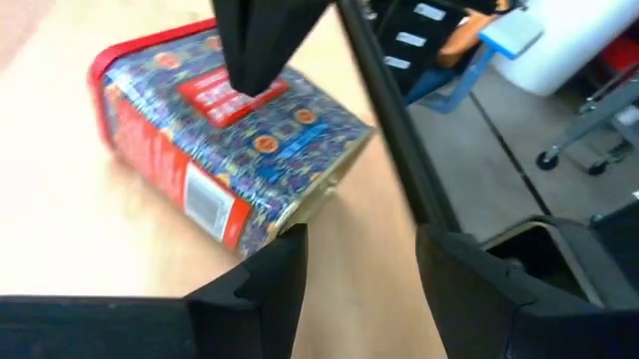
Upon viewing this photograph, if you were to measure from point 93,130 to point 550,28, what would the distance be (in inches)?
119.42

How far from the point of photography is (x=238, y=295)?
0.194ft

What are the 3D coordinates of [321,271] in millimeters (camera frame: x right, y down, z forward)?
(0, 37, 135)

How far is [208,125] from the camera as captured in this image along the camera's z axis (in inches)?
3.92

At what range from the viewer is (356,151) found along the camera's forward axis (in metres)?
0.120

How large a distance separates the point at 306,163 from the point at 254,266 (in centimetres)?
4.1

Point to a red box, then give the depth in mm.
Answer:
(225, 130), 100 mm

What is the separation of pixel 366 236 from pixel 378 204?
0.076ft

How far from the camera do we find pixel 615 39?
2506mm

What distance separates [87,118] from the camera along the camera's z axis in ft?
0.447

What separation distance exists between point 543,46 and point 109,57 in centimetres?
308.0

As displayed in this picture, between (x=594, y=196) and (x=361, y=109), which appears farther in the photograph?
(x=594, y=196)

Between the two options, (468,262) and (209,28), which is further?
(209,28)

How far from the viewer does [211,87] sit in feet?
0.354

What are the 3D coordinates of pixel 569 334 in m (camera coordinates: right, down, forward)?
(0.035, 0.021, 0.045)

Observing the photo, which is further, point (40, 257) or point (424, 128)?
point (424, 128)

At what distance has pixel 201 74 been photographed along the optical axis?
0.363ft

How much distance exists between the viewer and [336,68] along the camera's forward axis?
240mm
